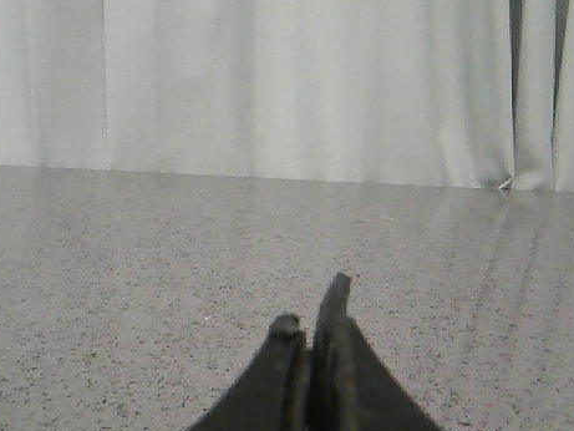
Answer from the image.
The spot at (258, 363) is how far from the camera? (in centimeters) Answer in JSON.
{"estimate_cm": 10.0}
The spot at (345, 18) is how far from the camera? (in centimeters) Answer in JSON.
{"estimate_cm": 73.7}
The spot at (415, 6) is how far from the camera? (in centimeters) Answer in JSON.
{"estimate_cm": 73.1}
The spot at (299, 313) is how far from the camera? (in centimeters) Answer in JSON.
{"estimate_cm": 40.6}
